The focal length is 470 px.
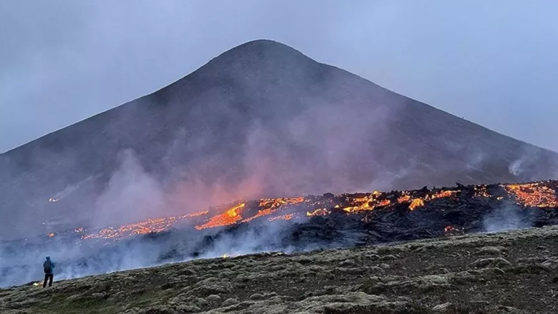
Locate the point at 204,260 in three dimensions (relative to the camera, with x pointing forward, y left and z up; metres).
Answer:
(31.81, 5.03, -7.01)

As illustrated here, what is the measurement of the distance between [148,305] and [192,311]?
337cm

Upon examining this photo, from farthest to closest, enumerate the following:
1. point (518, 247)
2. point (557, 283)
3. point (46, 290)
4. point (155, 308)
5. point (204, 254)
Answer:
point (204, 254), point (46, 290), point (518, 247), point (155, 308), point (557, 283)

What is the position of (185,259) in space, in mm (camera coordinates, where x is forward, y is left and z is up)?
(44656, 8847, -9758)

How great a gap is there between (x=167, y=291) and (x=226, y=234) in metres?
29.2

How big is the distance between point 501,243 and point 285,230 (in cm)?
2729

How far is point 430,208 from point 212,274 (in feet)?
99.3

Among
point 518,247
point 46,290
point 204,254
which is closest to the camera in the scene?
point 518,247

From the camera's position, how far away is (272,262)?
27.3m

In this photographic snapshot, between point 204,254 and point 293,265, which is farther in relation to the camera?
point 204,254

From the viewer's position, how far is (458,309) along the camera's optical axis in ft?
41.3

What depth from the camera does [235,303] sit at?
17812mm

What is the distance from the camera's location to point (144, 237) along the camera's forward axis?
58844mm

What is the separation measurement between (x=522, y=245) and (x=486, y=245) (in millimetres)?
1620

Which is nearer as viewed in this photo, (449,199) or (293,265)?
(293,265)

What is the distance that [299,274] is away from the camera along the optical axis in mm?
22141

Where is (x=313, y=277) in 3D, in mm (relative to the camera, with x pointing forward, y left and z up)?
(21016, -1550, -5392)

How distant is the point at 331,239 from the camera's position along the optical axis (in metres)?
42.3

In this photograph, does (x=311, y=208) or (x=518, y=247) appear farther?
(x=311, y=208)

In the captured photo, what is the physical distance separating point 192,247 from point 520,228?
3138 cm

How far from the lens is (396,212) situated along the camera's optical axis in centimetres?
4866

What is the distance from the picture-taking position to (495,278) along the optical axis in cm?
1591

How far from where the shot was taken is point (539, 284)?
14.6 metres
